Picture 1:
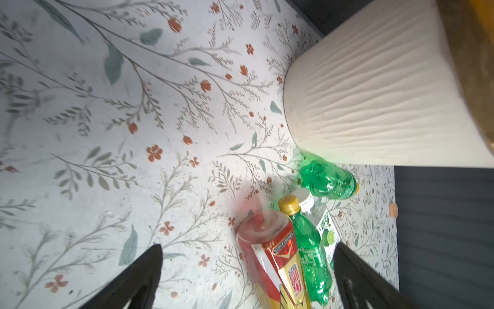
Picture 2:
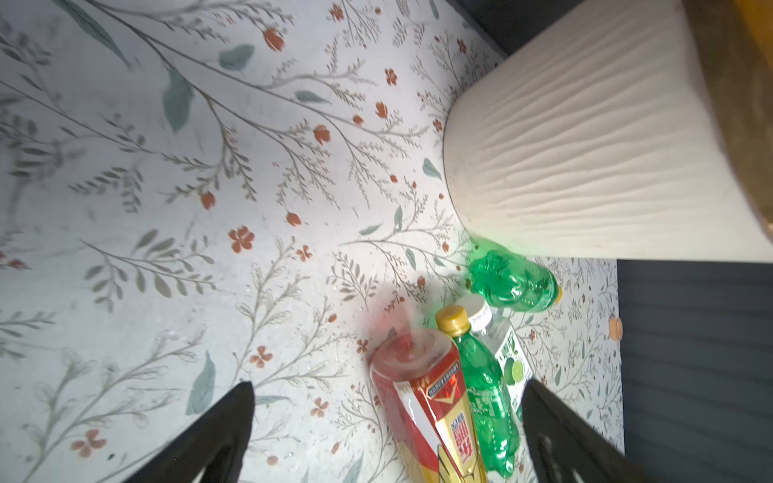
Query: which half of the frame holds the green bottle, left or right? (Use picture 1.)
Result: right
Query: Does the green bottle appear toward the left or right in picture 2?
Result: right
